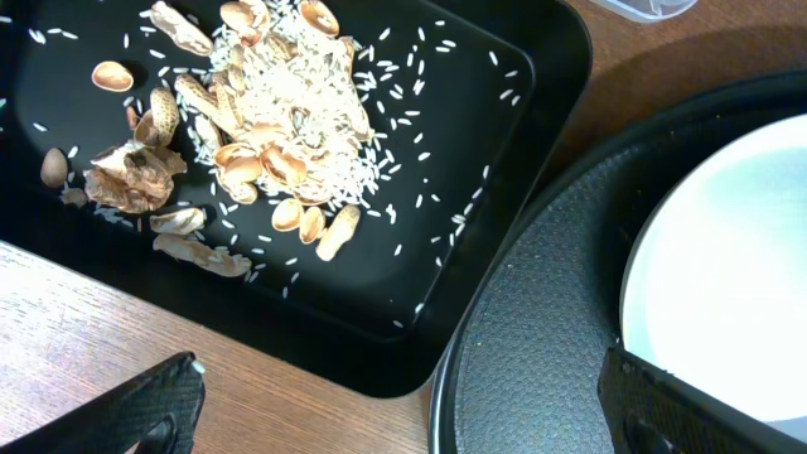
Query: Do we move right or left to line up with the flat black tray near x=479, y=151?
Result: Right, no doubt.
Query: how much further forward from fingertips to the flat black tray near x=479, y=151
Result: About 0.132m along the axis.
